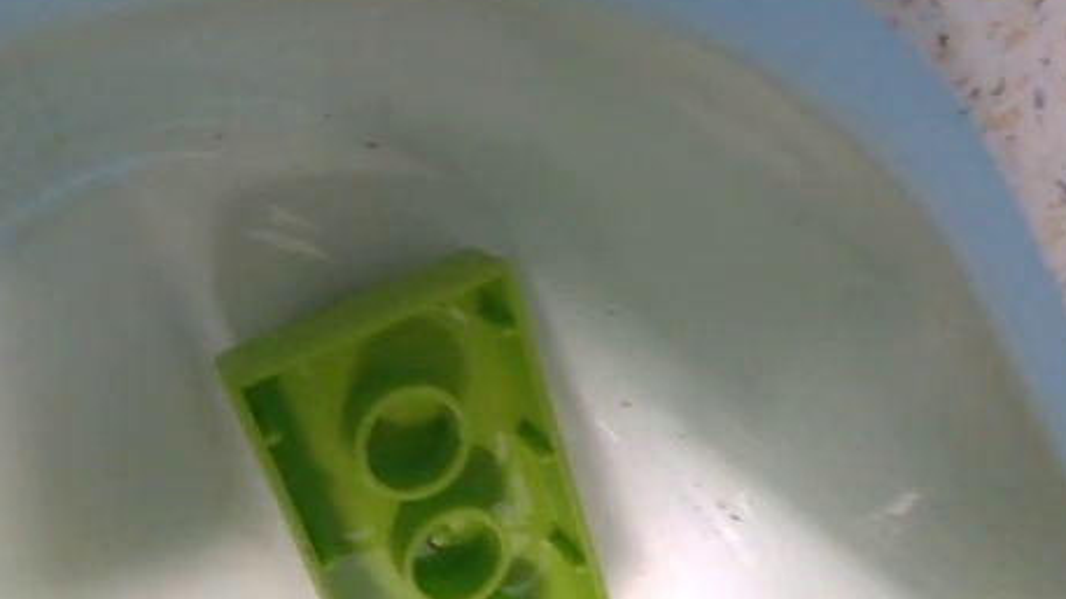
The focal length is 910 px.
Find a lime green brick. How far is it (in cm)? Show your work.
Location: (395, 413)
Edges: (321, 588), (570, 478)
Apparent size = sqrt((570 - 321)**2 + (588 - 478)**2) = 272 px
Actual size ~ 3.2 cm
Depth = focal length * actual size / apparent size = 910 * 3.2 / 272 = 10.7 cm
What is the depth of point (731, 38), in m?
0.11
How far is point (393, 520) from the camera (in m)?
0.10
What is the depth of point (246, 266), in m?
0.10
